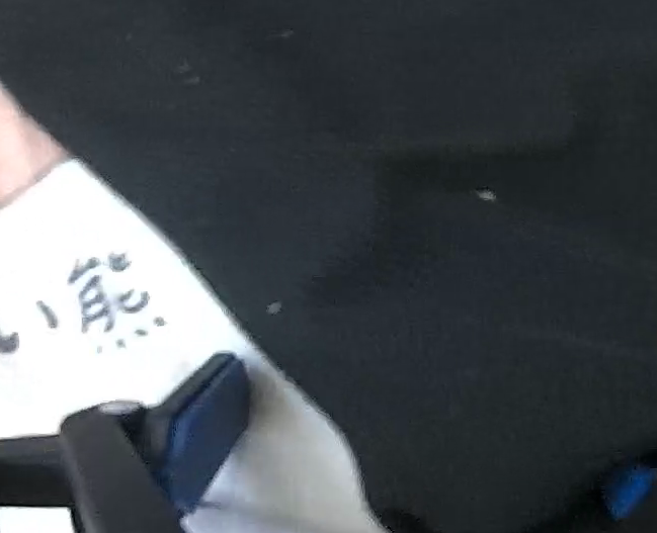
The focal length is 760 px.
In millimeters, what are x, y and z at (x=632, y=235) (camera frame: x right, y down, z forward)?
(69, -6, 159)

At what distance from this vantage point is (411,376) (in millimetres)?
135

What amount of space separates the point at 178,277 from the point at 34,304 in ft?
0.115

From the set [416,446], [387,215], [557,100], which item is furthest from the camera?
[557,100]

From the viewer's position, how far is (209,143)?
0.553ft

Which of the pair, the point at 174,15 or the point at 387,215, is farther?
the point at 174,15

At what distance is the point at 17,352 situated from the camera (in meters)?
0.157

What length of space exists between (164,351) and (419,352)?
0.187 ft

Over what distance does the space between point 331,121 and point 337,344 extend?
0.056 metres

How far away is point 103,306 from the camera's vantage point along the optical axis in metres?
0.164

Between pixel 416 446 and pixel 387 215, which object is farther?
pixel 387 215

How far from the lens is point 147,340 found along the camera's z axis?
0.160m

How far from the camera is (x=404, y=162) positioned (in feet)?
0.539

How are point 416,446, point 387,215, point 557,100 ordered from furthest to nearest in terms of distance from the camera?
point 557,100 → point 387,215 → point 416,446

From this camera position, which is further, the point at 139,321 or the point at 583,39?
the point at 583,39

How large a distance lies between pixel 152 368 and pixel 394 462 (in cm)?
5.7

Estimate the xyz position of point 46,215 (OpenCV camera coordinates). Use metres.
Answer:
(-0.070, -0.011, 0.175)

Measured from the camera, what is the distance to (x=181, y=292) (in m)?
0.166

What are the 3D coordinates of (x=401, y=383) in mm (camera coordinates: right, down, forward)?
(13, 22, 135)

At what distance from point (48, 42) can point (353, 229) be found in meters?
0.100

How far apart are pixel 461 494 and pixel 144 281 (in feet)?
0.279

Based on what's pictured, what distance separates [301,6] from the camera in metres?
0.194

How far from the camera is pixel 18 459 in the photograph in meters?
0.090
